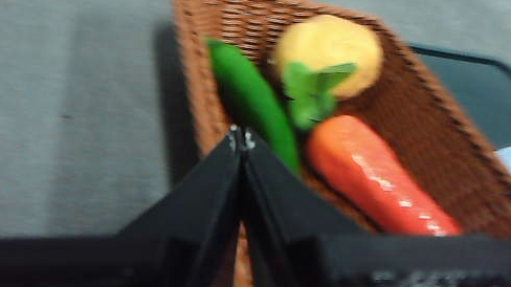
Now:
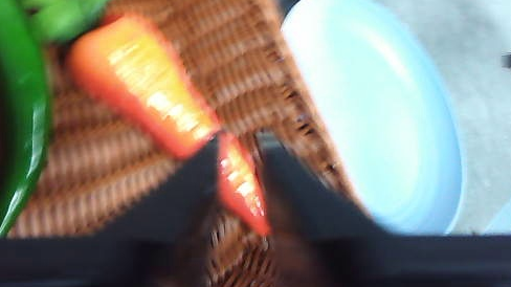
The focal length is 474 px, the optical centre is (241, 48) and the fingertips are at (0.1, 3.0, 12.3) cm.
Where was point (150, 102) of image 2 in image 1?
[373, 175]
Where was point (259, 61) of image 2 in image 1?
[466, 161]
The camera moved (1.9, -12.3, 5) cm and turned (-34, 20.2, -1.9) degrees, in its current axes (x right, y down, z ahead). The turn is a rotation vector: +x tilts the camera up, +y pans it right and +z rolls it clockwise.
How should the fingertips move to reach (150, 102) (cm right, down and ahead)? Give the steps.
In image 1: (373, 175)
Lens distortion: small
With the camera's turn undone = (373, 175) rotated by (34, -20.2, 1.9) degrees = (199, -116)
Shift in y = -116 - 102 = -218 px
Pixels from centre = -116 - 48 = -164 px
Depth = (focal length * move down - pixels from centre * move ahead) / shift = (474 * (-12.3) - (-164) * 5) / (-218) = (-5830.2 - (-820)) / (-218) = -5010.2 / (-218) = 23.0 cm
Right of the camera = (x - centre x) * depth / focal length = (150 - 241) * 23.0 / 474 = -4.4 cm
Down from the camera = (y - centre y) * depth / focal length = (102 - 48) * 23.0 / 474 = 2.6 cm
From the fingertips = (right, down, depth) - fingertips = (-4.4, 2.6, 23.0) - (0.1, 3.0, 12.3) = (-4.5, -0.4, 10.7) cm
Between the fingers? no
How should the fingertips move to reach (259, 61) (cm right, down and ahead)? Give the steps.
In image 1: (466, 161)
Lens distortion: small
With the camera's turn undone = (466, 161) rotated by (34, -20.2, 1.9) degrees = (285, -126)
Shift in y = -126 - 61 = -187 px
Pixels from centre = -126 - 48 = -174 px
Depth = (focal length * move down - pixels from centre * move ahead) / shift = (474 * (-12.3) - (-174) * 5) / (-187) = (-5830.2 - (-870)) / (-187) = -4960.2 / (-187) = 26.5 cm
Right of the camera = (x - centre x) * depth / focal length = (259 - 241) * 26.5 / 474 = 1.0 cm
Down from the camera = (y - centre y) * depth / focal length = (61 - 48) * 26.5 / 474 = 0.7 cm
From the fingertips = (right, down, depth) - fingertips = (1.0, 0.7, 26.5) - (0.1, 3.0, 12.3) = (0.9, -2.3, 14.2) cm
Between the fingers? no
